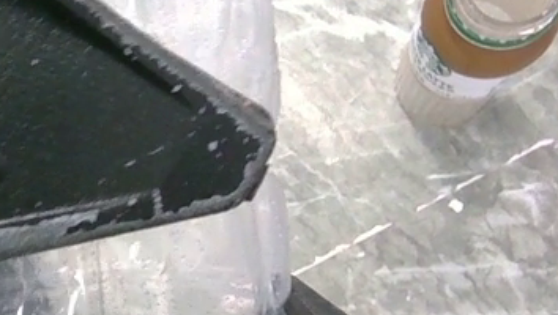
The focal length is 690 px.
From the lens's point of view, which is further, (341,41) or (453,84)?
(341,41)

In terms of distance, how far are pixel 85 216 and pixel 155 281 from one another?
0.04 metres

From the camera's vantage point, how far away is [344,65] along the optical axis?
1.442 ft

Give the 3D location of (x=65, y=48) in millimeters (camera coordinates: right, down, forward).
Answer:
(-25, -13, 78)

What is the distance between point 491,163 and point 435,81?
0.369 feet

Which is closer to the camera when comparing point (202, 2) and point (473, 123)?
point (202, 2)

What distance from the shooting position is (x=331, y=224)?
1.408 ft

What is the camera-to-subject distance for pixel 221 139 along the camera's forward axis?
8.7cm

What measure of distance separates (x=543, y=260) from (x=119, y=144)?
0.38 m

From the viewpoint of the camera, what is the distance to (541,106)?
0.43m

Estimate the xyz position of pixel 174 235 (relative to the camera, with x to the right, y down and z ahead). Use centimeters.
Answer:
(-1.8, 1.3, 11.5)

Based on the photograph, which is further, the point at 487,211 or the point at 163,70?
the point at 487,211

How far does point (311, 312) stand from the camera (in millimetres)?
118

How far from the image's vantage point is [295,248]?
42.9cm

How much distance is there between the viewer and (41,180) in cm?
7.8

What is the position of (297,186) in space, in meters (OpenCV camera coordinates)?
(0.009, 0.018, 0.433)

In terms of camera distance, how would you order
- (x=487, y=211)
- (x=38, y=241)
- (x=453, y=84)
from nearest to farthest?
(x=38, y=241) < (x=453, y=84) < (x=487, y=211)

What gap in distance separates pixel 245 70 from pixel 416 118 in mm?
320

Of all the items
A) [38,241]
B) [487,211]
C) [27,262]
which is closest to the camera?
[38,241]

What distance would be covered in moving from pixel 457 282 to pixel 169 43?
343 millimetres

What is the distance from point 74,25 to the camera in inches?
3.08

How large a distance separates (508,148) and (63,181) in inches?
14.98

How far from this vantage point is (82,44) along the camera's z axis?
79 mm
